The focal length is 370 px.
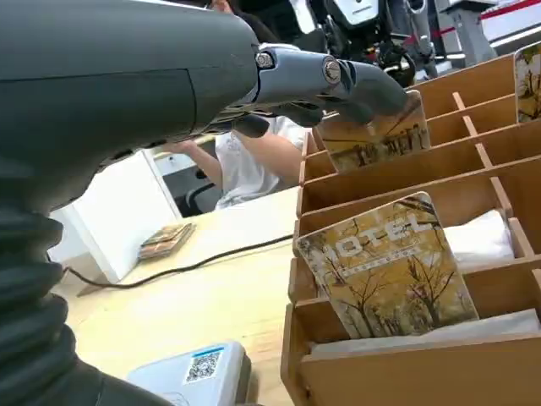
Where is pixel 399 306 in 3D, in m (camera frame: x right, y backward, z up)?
(0.049, -0.134, -0.039)

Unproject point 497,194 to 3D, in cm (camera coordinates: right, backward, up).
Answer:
(9.2, -14.1, 0.4)

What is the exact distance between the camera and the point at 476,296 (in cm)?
12.6

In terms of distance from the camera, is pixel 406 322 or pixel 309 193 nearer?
pixel 406 322

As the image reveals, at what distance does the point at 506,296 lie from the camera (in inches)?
4.83

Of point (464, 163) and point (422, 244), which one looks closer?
point (422, 244)

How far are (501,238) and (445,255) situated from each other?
0.032m

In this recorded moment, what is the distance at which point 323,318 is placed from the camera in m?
0.149

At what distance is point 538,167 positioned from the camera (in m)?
0.142

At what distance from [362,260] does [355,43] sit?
260.6 cm

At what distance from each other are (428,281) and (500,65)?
14.1cm

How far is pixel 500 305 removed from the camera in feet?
0.410

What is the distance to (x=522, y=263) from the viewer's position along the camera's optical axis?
0.381 feet

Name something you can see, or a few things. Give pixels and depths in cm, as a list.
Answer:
- card (378, 136): 17.4 cm

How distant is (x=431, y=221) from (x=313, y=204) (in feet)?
0.286

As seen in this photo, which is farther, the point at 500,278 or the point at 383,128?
the point at 383,128

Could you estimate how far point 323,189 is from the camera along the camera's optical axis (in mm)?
196

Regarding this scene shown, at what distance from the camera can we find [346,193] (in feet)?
0.632
